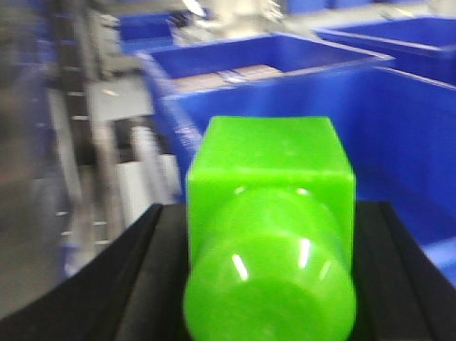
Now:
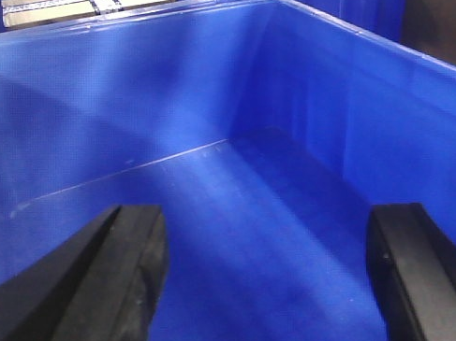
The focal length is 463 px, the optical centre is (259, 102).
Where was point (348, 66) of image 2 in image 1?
[429, 108]
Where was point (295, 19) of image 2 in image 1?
[387, 79]
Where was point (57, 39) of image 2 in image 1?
[227, 91]
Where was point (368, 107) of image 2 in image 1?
[446, 137]
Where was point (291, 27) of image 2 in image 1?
[385, 86]
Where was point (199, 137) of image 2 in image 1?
hidden
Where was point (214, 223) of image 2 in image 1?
hidden
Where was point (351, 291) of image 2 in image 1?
hidden
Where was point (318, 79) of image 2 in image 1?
[407, 122]
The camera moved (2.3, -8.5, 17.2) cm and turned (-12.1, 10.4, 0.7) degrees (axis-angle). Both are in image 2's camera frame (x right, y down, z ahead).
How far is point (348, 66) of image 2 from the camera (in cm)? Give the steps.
Match in image 1: (429, 108)
Lens distortion: small
With the camera's turn undone = (429, 108) rotated by (12.1, -10.4, -0.7) degrees = (340, 9)
Parallax in y = 9 − 66 = -57 px
Pixels from centre = 9 − 102 = -93 px
Depth = (focal length × move down − pixels from centre × move ahead) ÷ parallax = (463 × (-8.5) − (-93) × 17.2) ÷ (-57) = (-3935.5 − (-1599.6)) ÷ (-57) = -2335.9 ÷ (-57) = 41.0 cm
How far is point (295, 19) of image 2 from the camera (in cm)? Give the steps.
Match in image 1: (387, 79)
Lens distortion: small
With the camera's turn undone = (387, 79) rotated by (12.1, -10.4, -0.7) degrees = (301, -20)
Parallax in y = -20 − 19 = -39 px
Pixels from centre = -20 − 102 = -122 px
Depth = (focal length × move down − pixels from centre × move ahead) ÷ parallax = (463 × (-8.5) − (-122) × 17.2) ÷ (-39) = (-3935.5 − (-2098.4)) ÷ (-39) = -1837.1 ÷ (-39) = 47.1 cm
